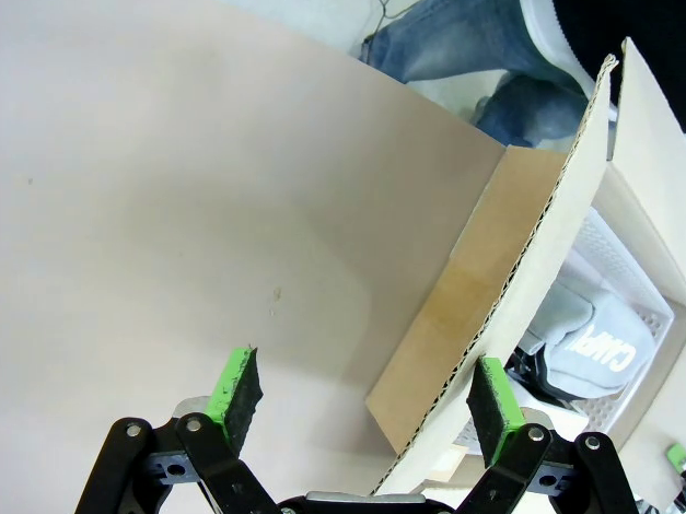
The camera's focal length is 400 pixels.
Tell me how far into the scene point x=164, y=233 sits, measured from the camera. -> ~239 mm.
Need depth of point x=71, y=437 from the camera. -> ~248 mm.
Please determine how far apart point x=71, y=437 and point x=174, y=67 are. -> ~294 mm.
Distance between point x=427, y=185 and point x=164, y=233 please -> ~191 mm.
What's the 3D distance point x=348, y=80 to point x=240, y=399? -> ~215 mm.
i need the depth for point x=348, y=80 -> ~250 mm.
Check whether point x=174, y=67 lies at a greater depth than point x=240, y=399. Answer yes or no. -> Yes.
Is the separation between point x=427, y=185 and the camera under 180 mm? Answer yes or no. -> No.
